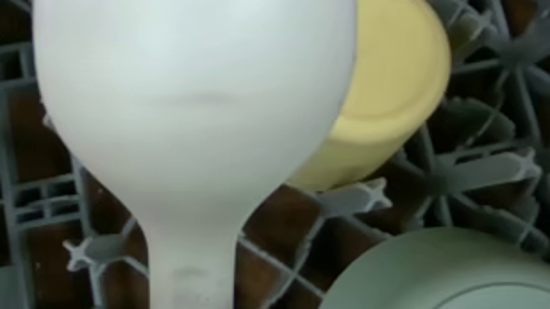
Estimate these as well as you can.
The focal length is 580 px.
Q: depth check: point 474,277 vs the white plastic spoon at 195,40, which is farther
A: point 474,277
Q: How far back from the lens is the yellow cup at 404,74?
A: 188 mm
Q: Is point 415,40 located more distant from the camera compared to point 518,6? Reply YES or NO.
A: NO
Q: What is the depth value of point 483,204?
A: 292 mm
Q: I need to know: is point 349,149 over 100 mm from the camera? Reply YES or NO.
A: YES
